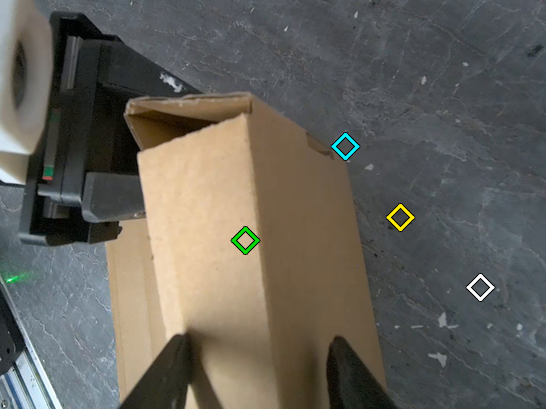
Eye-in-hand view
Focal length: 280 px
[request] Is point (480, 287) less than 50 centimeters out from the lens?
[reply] yep
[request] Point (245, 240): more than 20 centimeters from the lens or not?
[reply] nope
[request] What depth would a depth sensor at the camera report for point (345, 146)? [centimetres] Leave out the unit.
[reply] 22.6
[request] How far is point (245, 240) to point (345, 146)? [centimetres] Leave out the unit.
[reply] 16.6
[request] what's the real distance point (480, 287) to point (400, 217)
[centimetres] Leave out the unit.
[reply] 6.3
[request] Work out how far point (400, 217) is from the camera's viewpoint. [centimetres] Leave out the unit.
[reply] 21.5
